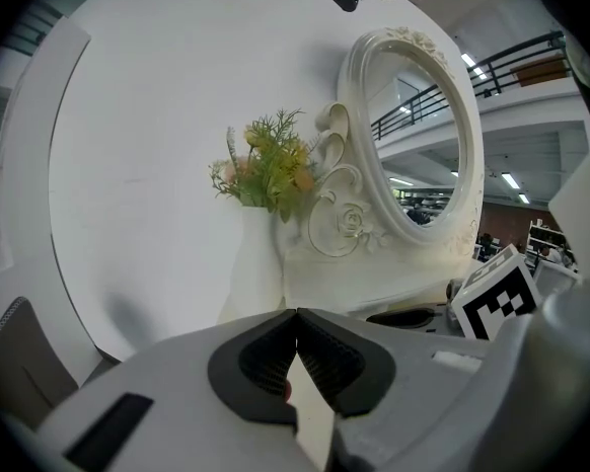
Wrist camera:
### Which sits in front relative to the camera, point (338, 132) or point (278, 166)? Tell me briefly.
Looks like point (278, 166).

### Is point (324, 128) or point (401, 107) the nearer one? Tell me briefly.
Going with point (324, 128).

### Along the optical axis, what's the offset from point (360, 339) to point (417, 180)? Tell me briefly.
Roughly 299.1 cm farther from the camera.

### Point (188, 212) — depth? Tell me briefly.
Roughly 28.5 cm from the viewpoint.

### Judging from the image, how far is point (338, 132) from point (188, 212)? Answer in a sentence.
It's about 33.9 cm.

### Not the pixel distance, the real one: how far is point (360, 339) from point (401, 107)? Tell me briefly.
About 440.0 cm apart.

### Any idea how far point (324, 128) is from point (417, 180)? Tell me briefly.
Roughly 422.5 cm.

